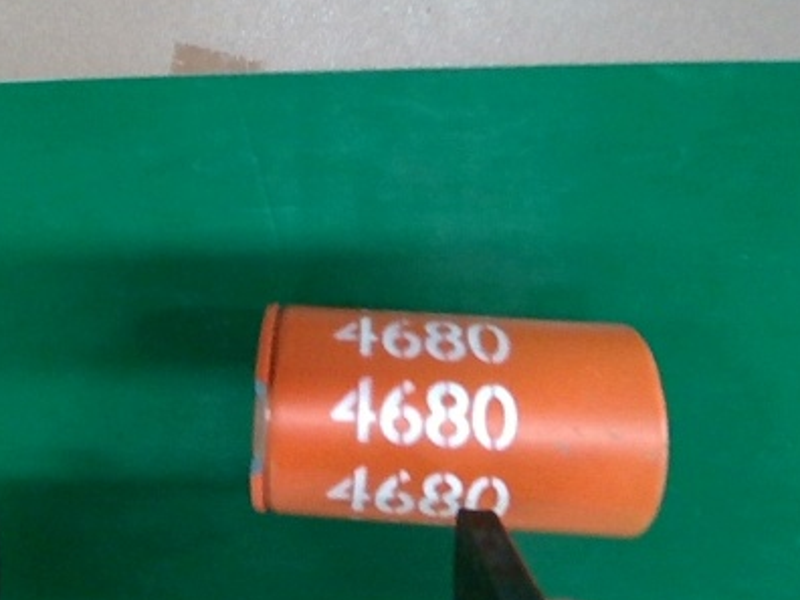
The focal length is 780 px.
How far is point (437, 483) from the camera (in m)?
0.144
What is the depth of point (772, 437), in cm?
18.3
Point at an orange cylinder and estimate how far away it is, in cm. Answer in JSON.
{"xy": [403, 417], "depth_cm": 14.3}
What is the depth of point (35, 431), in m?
0.195
